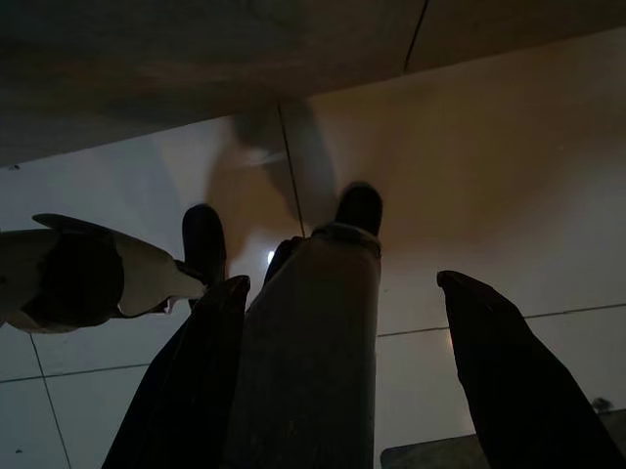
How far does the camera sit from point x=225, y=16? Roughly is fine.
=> About 28 cm from the camera.
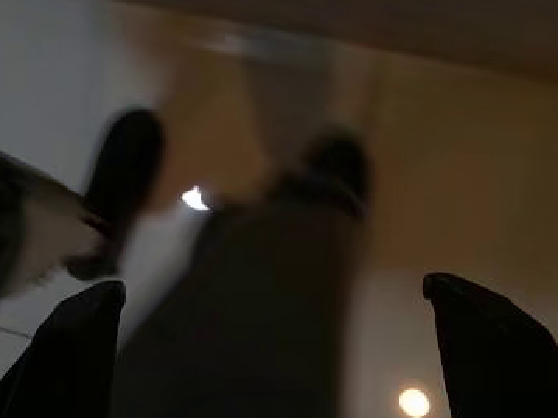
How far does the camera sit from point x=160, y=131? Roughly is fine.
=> About 62 cm from the camera.
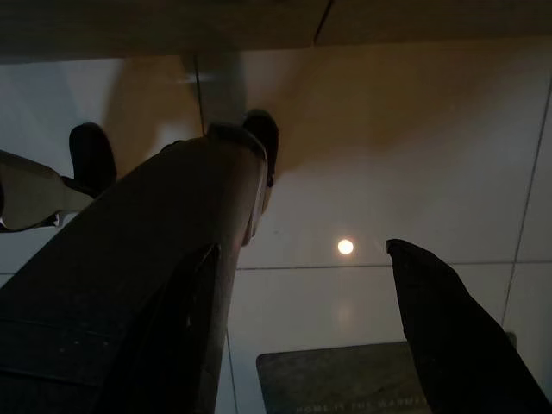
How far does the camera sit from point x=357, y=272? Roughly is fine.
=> About 66 cm from the camera.
